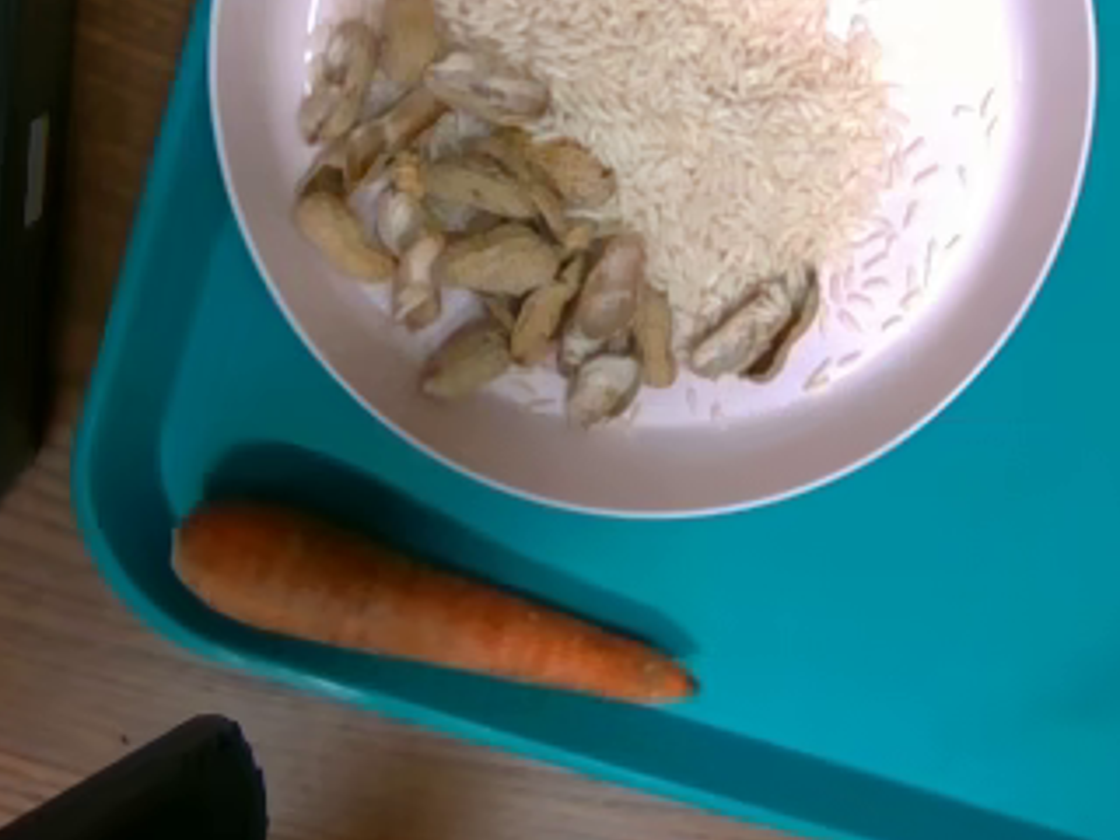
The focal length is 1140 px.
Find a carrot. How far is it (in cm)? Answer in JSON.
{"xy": [281, 572], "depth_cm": 25.7}
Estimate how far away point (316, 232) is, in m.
0.249
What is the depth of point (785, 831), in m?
0.322
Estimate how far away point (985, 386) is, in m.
0.288
